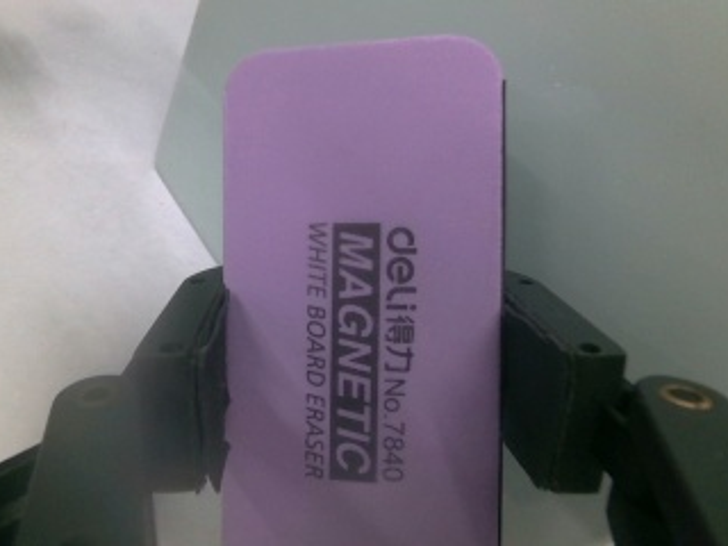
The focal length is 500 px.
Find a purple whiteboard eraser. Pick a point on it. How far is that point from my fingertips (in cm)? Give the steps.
Where the fingertips would meet: pixel (350, 301), depth ≈ 11.2 cm
Purple whiteboard eraser: pixel (362, 121), depth ≈ 7.9 cm
Forward = object depth - fingertip depth = 7.9 - 11.2 = -3.3 cm
Right of the fingertips ≈ 0.0 cm
Down from the fingertips ≈ -3.1 cm
Distance = √(forward² + right² + down²) = √((-3.3)² + 0.0² + (-3.1)²) = 4.5 cm
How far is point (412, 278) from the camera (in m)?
0.077
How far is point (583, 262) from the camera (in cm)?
10.0
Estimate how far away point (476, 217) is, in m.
0.076
